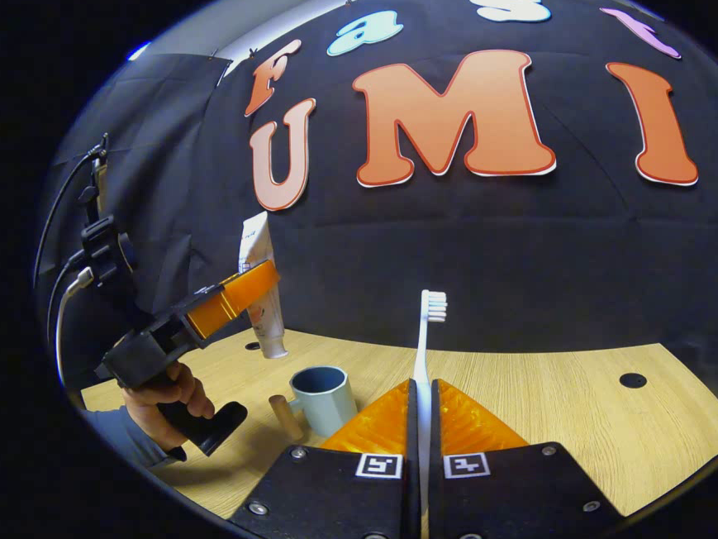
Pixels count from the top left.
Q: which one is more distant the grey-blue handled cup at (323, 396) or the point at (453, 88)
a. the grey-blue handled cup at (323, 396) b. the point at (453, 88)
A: b
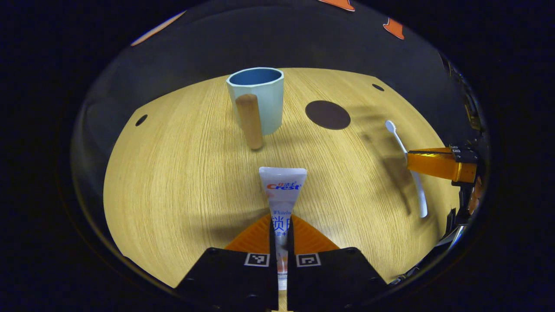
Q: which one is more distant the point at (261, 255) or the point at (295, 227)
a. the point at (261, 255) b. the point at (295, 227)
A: b
